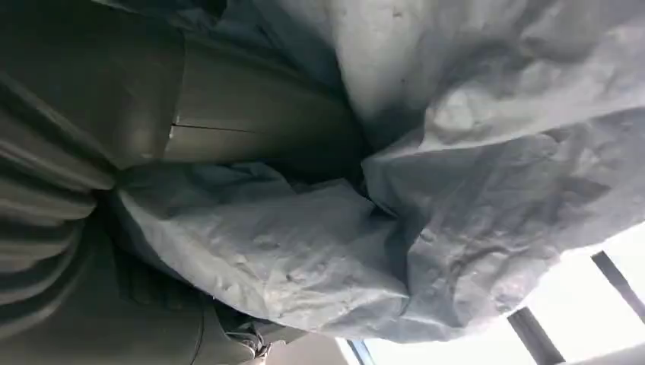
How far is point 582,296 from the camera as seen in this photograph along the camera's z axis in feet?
6.287

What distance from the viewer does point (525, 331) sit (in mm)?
2008

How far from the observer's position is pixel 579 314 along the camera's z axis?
1913 mm
